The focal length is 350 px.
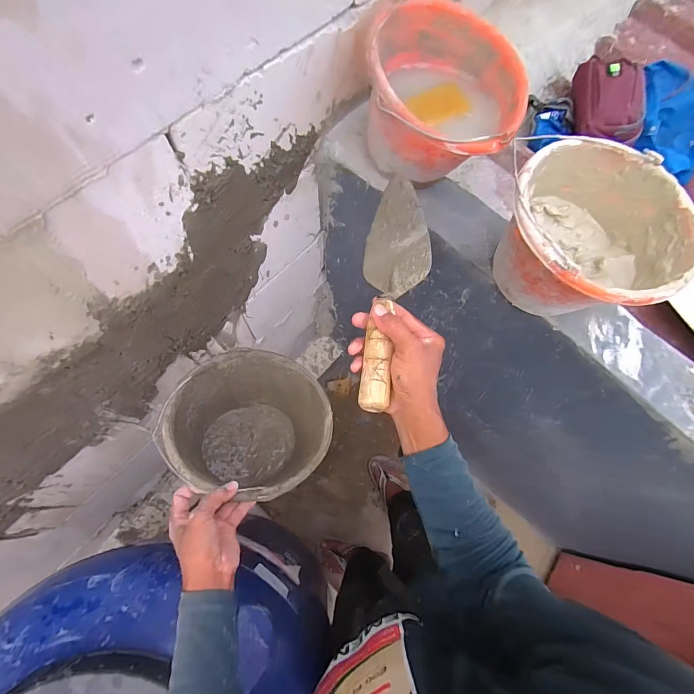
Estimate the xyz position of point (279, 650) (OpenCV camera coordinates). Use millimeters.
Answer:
(-104, 464, 538)

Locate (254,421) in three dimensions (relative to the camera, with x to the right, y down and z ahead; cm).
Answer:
(-18.2, 14.6, 69.1)

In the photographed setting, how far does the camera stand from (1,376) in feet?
1.393

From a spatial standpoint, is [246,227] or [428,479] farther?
[246,227]

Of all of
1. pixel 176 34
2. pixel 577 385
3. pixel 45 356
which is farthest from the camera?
pixel 577 385

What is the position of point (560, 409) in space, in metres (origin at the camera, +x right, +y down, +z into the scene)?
(0.430, 0.126, 0.718)

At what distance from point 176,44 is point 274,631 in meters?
0.750

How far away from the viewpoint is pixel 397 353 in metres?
0.375

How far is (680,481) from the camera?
60.7 cm

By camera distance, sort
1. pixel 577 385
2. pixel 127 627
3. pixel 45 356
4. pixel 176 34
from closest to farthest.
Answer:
pixel 176 34 → pixel 45 356 → pixel 127 627 → pixel 577 385

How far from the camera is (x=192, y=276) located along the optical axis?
57.4 centimetres

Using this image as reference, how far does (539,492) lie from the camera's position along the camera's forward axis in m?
1.060

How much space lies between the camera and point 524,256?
1.600 ft

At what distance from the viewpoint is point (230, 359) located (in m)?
0.612

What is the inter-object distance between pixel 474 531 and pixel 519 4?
1.053 metres

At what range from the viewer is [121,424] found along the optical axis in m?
0.689

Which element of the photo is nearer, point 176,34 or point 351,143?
point 176,34

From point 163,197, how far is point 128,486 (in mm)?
781

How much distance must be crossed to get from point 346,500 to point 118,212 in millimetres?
1241

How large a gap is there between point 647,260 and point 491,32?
39.6 centimetres

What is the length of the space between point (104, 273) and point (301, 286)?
0.534m

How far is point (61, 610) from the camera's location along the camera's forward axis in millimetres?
519

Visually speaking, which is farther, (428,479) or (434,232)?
(434,232)
